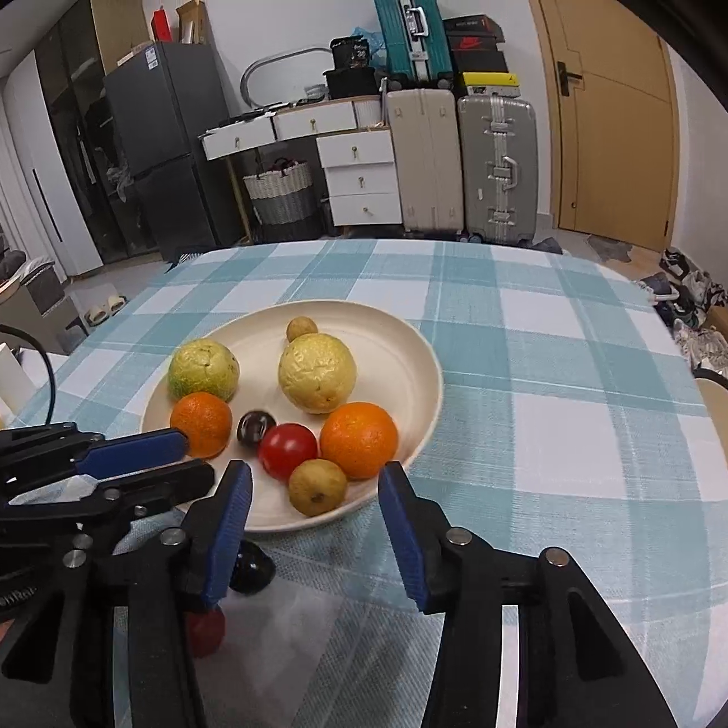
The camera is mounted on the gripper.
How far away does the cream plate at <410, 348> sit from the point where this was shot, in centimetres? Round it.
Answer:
It's about 22 centimetres away.
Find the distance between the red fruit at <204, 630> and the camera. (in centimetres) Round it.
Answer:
Maybe 11 centimetres.
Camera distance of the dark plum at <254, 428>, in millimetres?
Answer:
Close to 194 millimetres.
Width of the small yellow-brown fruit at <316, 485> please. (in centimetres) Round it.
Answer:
I'd say 3 centimetres.
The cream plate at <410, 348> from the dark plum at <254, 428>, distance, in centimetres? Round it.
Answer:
It comes to 11 centimetres.
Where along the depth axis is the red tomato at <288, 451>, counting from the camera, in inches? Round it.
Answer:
About 7 inches.
